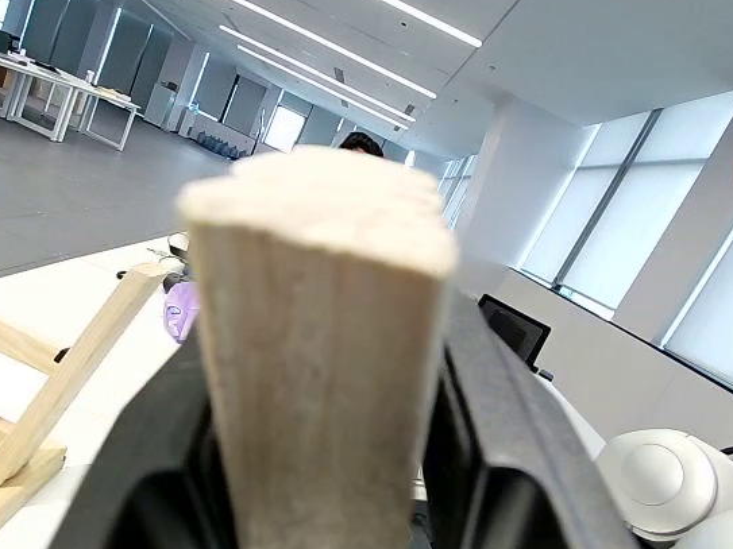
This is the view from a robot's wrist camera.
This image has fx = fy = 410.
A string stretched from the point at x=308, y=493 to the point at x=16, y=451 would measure 0.384 m.
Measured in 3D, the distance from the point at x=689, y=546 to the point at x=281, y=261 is 0.303 m.
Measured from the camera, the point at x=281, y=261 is 0.047 m away.
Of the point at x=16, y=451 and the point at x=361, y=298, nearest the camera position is the point at x=361, y=298.
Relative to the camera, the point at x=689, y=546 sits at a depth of 0.224 m.
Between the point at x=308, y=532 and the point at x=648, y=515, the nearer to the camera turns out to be the point at x=308, y=532.
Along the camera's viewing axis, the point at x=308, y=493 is 0.059 m out.
